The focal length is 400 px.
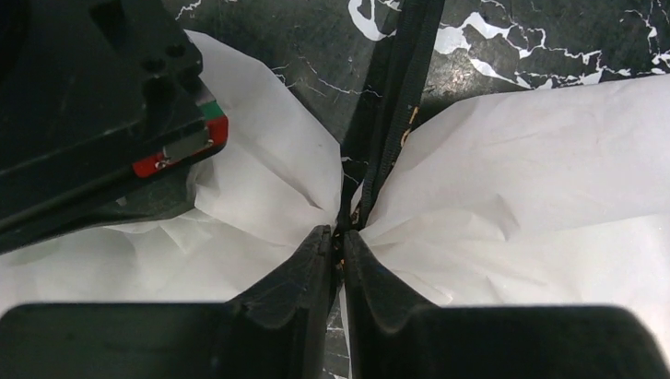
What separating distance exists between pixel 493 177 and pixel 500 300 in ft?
0.15

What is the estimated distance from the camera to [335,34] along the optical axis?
0.16 meters

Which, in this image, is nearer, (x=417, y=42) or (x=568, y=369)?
(x=568, y=369)

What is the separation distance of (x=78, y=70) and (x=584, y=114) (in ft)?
0.40

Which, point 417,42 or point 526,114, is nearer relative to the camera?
point 526,114

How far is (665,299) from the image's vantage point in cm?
13.9

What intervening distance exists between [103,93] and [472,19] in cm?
14.4

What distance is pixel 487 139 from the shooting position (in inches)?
4.67

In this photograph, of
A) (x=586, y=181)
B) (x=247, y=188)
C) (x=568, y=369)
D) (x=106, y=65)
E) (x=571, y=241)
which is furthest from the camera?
(x=247, y=188)

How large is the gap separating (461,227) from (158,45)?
98 mm

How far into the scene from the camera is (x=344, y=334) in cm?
19.0

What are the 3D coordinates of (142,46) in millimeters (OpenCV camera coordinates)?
(-37, -27, 76)

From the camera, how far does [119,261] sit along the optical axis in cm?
16.3

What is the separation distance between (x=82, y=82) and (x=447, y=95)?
13.7cm

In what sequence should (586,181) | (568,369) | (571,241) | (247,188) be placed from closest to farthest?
(568,369) → (586,181) → (571,241) → (247,188)

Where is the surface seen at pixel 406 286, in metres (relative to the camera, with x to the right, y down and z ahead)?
(0.016, 0.022, 0.091)

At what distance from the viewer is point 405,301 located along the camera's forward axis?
8.1cm

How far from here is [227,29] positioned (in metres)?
0.16

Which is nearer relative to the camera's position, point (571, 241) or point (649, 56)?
point (571, 241)

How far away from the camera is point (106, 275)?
0.16 m

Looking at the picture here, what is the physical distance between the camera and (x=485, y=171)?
0.12 meters

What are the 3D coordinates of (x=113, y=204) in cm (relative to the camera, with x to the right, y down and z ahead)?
(-6.9, 0.5, 12.4)
